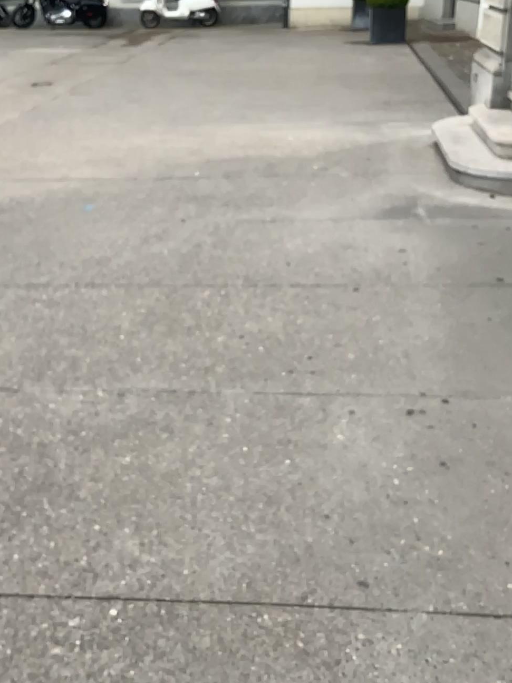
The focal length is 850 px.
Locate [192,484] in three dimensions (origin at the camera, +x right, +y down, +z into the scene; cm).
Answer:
(-20, 45, 270)

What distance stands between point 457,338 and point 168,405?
1.30 meters

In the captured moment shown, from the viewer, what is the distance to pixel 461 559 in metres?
2.34

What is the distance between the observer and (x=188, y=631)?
2125mm

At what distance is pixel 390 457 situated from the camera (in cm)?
282

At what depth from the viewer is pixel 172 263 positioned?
183 inches

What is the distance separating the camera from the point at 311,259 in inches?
182

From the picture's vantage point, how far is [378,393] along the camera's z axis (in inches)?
127

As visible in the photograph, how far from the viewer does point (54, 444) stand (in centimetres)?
295

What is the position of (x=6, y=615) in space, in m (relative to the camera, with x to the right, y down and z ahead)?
(-0.63, 0.69, 2.19)

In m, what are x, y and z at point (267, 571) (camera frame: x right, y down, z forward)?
(0.03, 0.61, 2.31)

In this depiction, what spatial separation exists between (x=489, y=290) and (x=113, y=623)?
8.69ft

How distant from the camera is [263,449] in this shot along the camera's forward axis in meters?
2.89

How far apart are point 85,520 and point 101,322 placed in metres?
1.54

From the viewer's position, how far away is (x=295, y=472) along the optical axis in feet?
9.02
